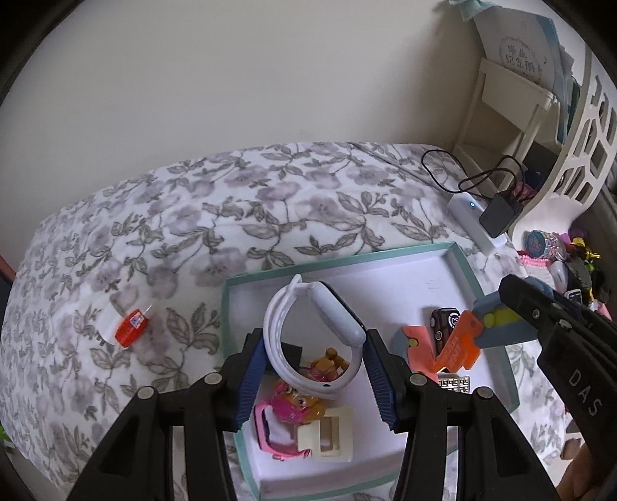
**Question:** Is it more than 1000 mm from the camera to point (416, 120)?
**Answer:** No

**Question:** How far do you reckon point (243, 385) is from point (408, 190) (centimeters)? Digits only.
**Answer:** 38.0

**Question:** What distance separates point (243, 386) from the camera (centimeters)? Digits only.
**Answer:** 7.5

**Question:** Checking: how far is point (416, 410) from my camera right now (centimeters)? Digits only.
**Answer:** 6.4

